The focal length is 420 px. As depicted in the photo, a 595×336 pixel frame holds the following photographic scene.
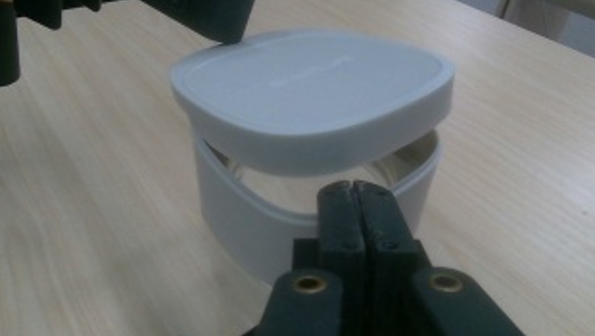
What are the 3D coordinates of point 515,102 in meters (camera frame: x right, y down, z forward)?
(0.191, -0.057, 0.361)

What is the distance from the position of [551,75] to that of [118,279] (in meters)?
0.416

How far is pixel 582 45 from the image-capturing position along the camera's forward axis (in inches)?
74.82

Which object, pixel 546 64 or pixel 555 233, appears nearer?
pixel 555 233

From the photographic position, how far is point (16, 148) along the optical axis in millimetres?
282

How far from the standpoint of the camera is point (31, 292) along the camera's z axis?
0.668 feet

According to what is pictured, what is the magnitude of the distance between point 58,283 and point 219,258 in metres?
0.079

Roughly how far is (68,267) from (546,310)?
24.6 cm

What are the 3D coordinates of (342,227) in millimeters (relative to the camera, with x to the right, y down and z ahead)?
(9, 12, 86)

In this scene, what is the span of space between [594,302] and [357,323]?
0.203 meters

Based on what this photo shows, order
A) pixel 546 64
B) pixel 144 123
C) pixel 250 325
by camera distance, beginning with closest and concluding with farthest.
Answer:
pixel 250 325 < pixel 144 123 < pixel 546 64

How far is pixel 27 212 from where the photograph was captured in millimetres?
242

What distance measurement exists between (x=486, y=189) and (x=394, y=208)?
0.208 m

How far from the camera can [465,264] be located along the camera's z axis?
0.742ft

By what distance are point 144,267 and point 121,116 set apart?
14.3cm

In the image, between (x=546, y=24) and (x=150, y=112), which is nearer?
(x=150, y=112)

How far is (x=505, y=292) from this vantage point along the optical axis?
21.3 cm

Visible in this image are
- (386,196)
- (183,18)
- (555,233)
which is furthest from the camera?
(555,233)

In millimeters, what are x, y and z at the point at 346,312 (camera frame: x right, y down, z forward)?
(9, 26, 75)

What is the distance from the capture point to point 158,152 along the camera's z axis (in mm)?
285

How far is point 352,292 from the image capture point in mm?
76

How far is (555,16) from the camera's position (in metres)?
1.797

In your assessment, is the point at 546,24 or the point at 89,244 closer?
the point at 89,244
